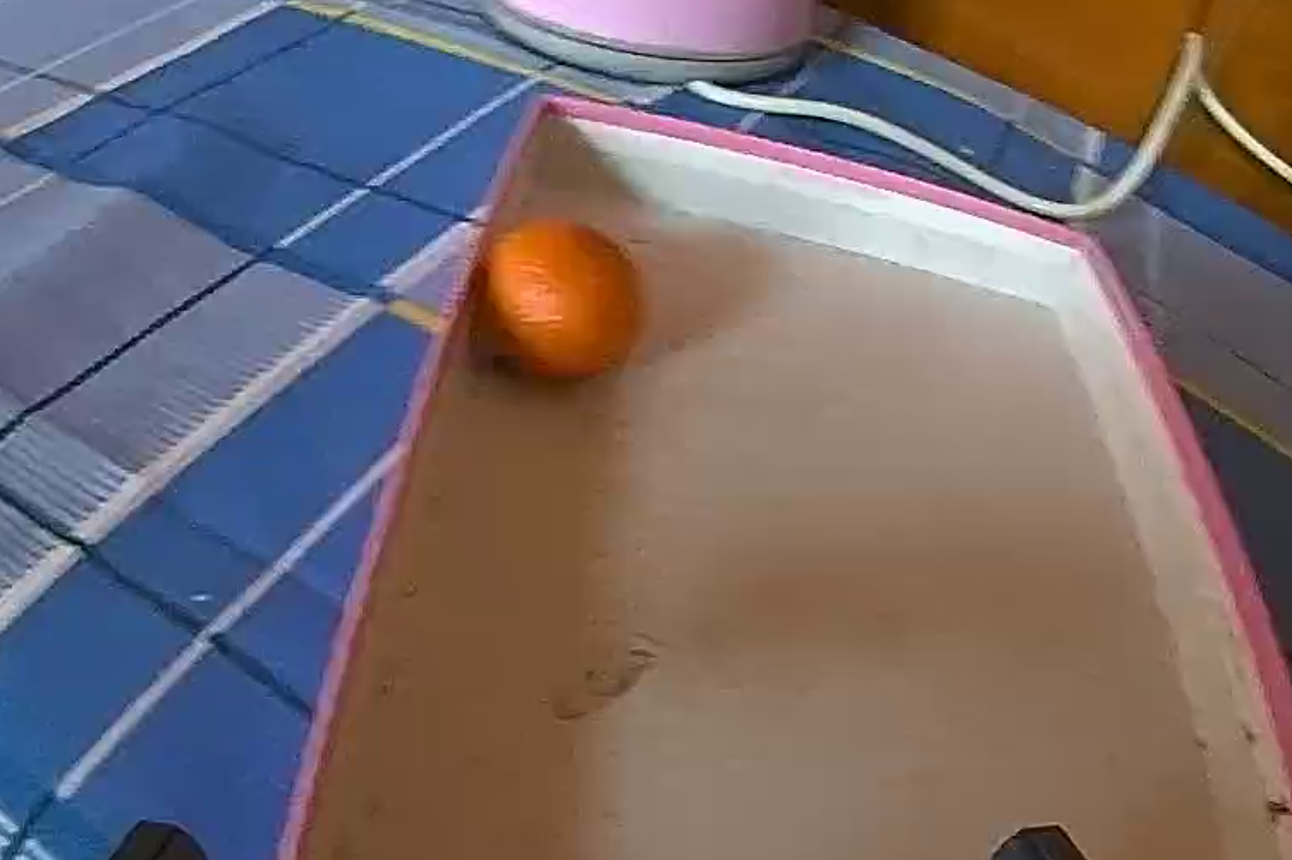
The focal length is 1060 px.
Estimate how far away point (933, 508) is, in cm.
24.9
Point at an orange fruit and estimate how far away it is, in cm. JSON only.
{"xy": [560, 287], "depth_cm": 23.2}
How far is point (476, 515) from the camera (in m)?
0.22
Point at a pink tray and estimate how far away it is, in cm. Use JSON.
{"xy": [722, 644], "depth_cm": 21.0}
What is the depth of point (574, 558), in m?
0.22
